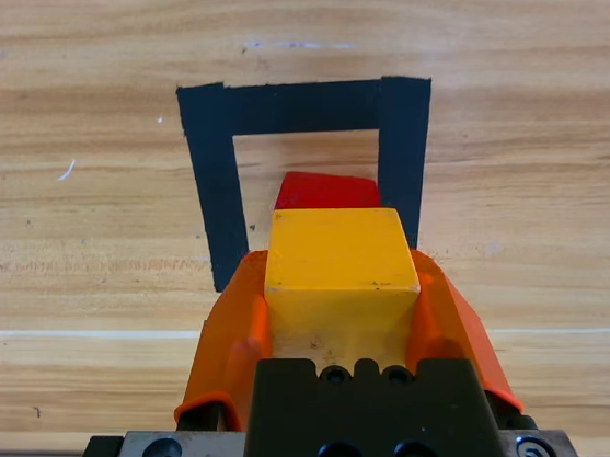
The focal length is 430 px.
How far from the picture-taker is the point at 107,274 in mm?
225

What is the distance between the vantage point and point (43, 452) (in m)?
0.31

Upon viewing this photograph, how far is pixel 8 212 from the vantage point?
0.693 ft

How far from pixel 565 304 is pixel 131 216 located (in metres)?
0.22

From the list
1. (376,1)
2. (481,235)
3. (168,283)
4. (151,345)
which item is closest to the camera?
(376,1)

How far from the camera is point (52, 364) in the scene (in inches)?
10.29

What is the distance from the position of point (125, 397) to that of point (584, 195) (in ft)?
0.92

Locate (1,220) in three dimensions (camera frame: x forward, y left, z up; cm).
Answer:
(21.4, 15.0, 0.4)

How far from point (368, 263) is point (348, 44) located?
3.57 inches

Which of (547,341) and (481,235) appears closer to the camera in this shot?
(481,235)

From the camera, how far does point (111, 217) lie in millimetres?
209

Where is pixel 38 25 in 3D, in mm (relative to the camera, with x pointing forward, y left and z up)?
(170, 103, 78)

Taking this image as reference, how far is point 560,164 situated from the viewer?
18.1cm

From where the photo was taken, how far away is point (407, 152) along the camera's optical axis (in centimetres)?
18.3

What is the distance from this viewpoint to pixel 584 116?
0.559ft

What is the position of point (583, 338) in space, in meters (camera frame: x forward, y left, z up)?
(0.224, -0.151, -0.059)

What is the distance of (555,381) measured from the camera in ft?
0.79

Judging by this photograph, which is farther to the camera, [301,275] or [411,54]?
[411,54]

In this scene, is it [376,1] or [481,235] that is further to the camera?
[481,235]

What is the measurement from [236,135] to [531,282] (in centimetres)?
15.9

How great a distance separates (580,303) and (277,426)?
205 millimetres

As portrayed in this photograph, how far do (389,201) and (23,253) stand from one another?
18.7 centimetres

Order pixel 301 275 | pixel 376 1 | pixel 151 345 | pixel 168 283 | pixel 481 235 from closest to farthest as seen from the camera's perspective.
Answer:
pixel 301 275 < pixel 376 1 < pixel 481 235 < pixel 168 283 < pixel 151 345
